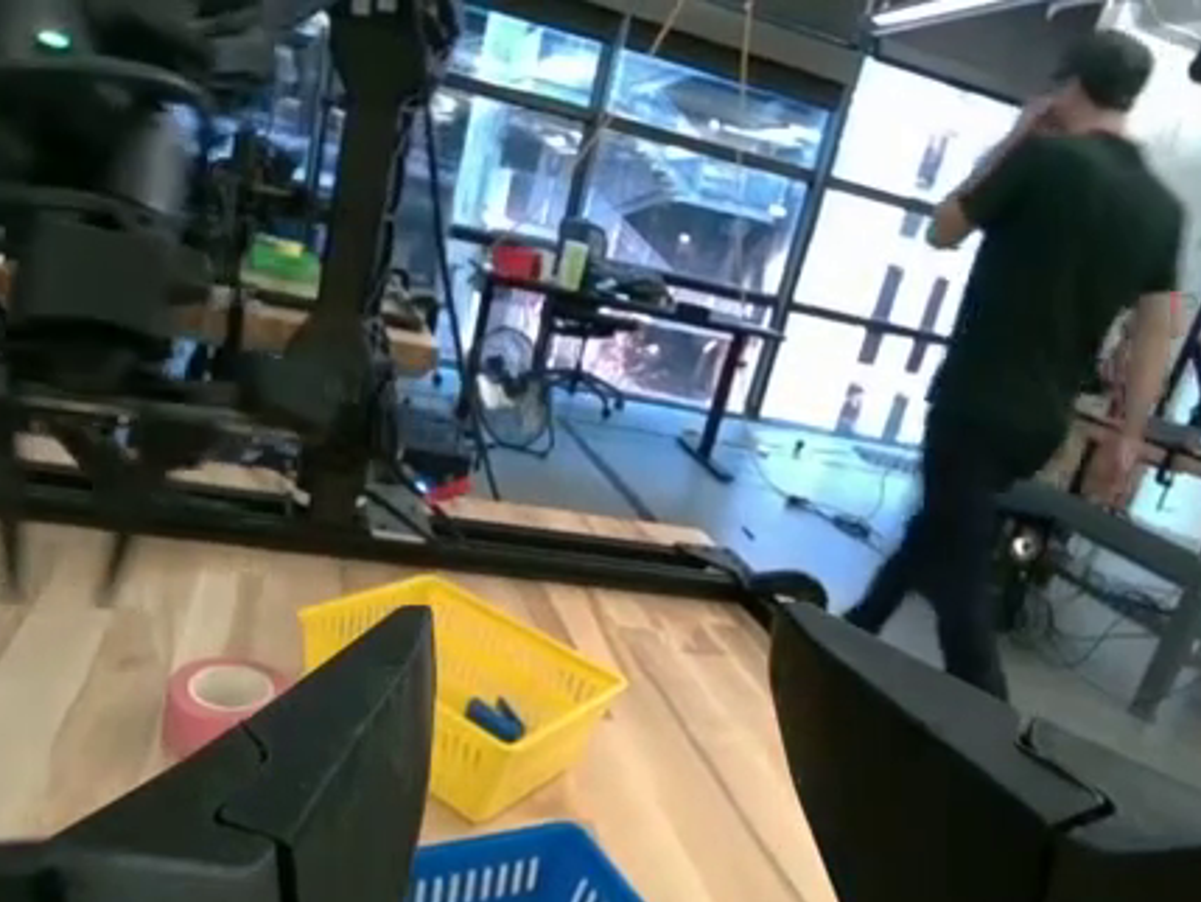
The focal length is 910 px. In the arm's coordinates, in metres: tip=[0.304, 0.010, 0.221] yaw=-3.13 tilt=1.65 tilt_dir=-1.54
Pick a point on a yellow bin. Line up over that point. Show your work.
Yellow bin: pixel (502, 659)
Where the gripper would land: below the picture
Error right in the picture: about 0.001 m
Error up in the picture: about 0.389 m
Picture right, in the arm's axes = (cos(yaw), sin(yaw)) = (cos(-3.13), sin(-3.13)) = (-1.000, -0.012)
Picture up, in the arm's axes = (-sin(yaw), cos(yaw)) = (0.012, -1.000)
Move = error right * picture right + error up * picture up = 0.001 * (-1.000, -0.012) + 0.389 * (0.012, -1.000) = (0.004, -0.389) m
Goal = tip + move = (0.304, 0.010) + (0.004, -0.389) = (0.308, -0.379) m
Length of the move = sqrt(0.004^2 + (-0.389)^2) = 0.389 m
Lined up before the move (within 0.02 m)? 0.389 >= 0.02, so no
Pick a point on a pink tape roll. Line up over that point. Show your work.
Pink tape roll: pixel (222, 687)
Where the gripper would land: below the picture
Error right in the picture: about -0.143 m
Error up in the picture: about 0.330 m
Picture right, in the arm's axes = (cos(yaw), sin(yaw)) = (cos(-3.13), sin(-3.13)) = (-1.000, -0.012)
Picture up, in the arm's axes = (-sin(yaw), cos(yaw)) = (0.012, -1.000)
Move = error right * picture right + error up * picture up = -0.143 * (-1.000, -0.012) + 0.330 * (0.012, -1.000) = (0.147, -0.328) m
Goal = tip + move = (0.304, 0.010) + (0.147, -0.328) = (0.451, -0.318) m
Length of the move = sqrt(0.147^2 + (-0.328)^2) = 0.359 m
Lined up before the move (within 0.02 m)? 0.359 >= 0.02, so no
